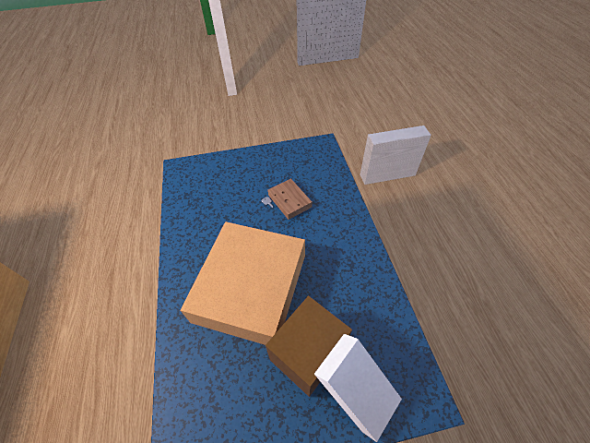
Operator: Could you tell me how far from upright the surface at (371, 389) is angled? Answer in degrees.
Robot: 45
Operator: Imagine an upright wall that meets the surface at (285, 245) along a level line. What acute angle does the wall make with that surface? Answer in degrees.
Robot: 90
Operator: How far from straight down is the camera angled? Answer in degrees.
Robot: 37
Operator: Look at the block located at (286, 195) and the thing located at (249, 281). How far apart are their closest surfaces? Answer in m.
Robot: 0.099
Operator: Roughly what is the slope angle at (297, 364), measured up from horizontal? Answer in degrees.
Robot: 0
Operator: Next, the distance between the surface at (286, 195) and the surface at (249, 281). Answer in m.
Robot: 0.305
